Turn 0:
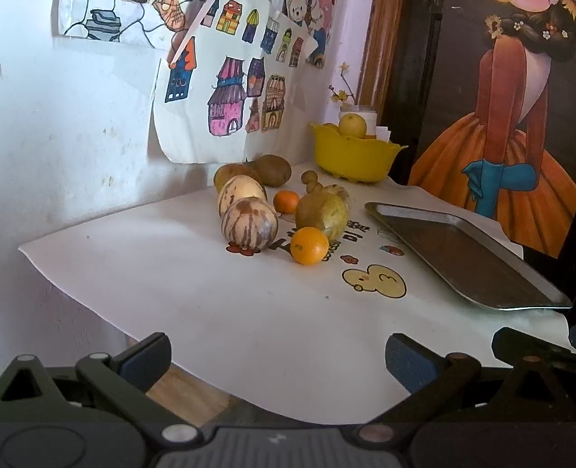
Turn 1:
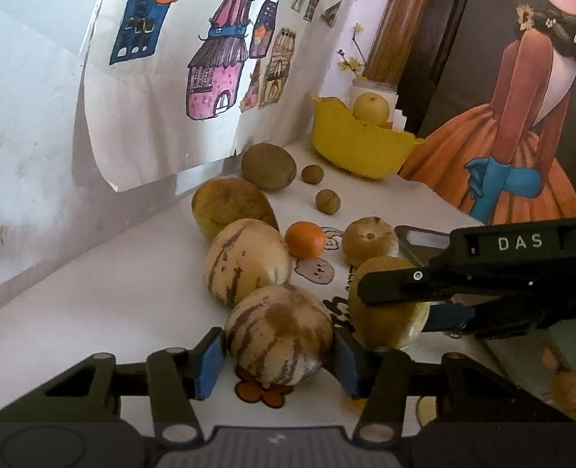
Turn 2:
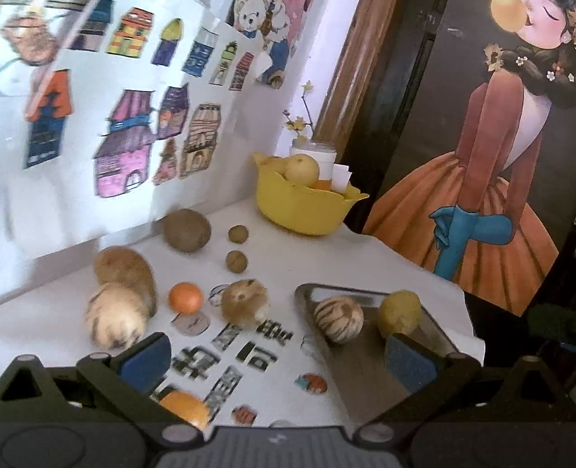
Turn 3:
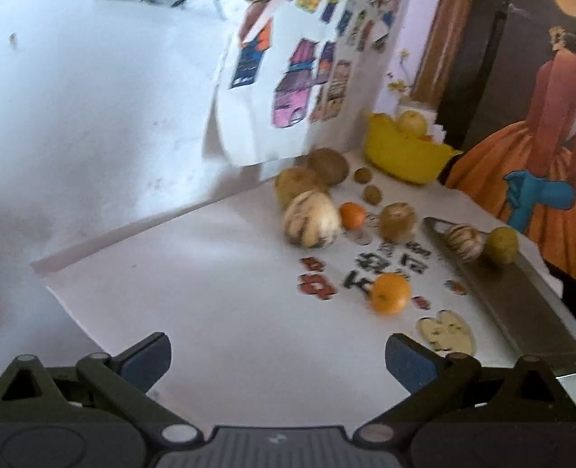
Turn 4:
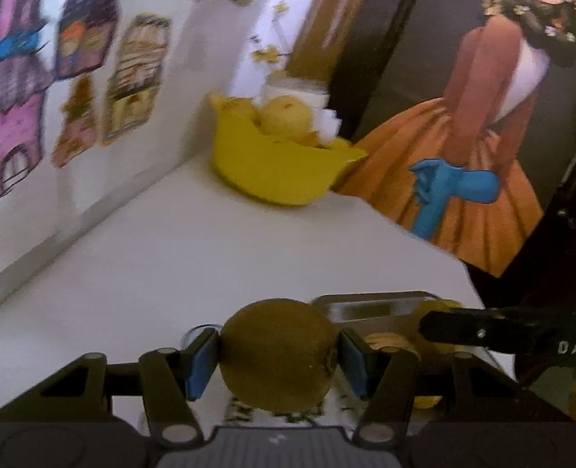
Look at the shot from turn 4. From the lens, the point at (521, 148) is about 27.3 inches away.
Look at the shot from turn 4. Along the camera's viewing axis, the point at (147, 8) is 7.4 inches out.
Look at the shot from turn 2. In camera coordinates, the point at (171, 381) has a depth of 9.1 inches.
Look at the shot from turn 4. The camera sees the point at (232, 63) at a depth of 17.0 inches.
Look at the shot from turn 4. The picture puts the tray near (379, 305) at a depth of 12.4 inches.
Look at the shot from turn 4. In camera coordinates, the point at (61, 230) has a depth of 8.1 inches.
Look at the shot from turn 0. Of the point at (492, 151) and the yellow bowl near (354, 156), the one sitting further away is the point at (492, 151).
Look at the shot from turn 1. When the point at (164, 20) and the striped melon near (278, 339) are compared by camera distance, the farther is the point at (164, 20).
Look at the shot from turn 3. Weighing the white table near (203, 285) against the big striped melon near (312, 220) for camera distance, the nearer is the white table.
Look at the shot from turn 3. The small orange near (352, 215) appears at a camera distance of 14.5 inches.
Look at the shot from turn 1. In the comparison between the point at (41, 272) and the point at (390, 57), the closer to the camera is the point at (41, 272).
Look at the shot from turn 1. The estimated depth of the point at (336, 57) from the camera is 22.3 inches.
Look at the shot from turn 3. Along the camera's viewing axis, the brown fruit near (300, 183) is 13.1 inches out.
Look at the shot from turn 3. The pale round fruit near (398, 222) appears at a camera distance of 14.5 inches.
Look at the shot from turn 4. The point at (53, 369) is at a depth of 5.6 inches.
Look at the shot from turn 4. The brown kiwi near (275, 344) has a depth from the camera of 5.5 inches.
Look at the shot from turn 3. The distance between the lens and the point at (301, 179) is 13.2 inches.
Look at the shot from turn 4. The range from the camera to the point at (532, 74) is 23.7 inches.
